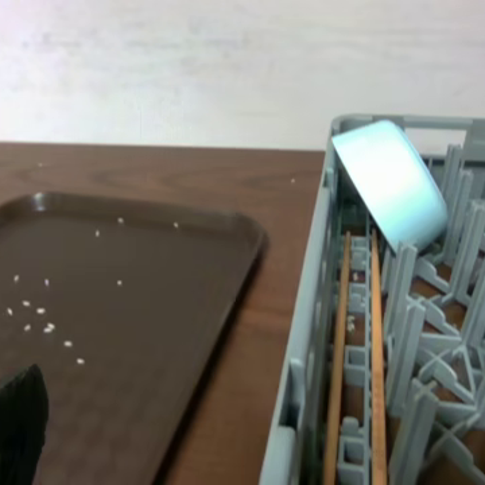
Would you say the brown tray at <136, 298> is less than 0.12 meters from the gripper's fingertips?
[A] No [B] Yes
A
